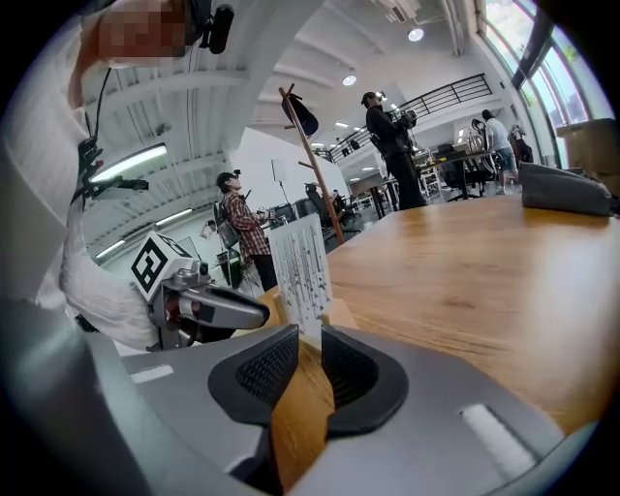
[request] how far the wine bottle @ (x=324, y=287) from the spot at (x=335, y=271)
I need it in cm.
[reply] Wine bottle not visible.
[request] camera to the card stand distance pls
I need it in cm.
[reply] 13.4 cm.
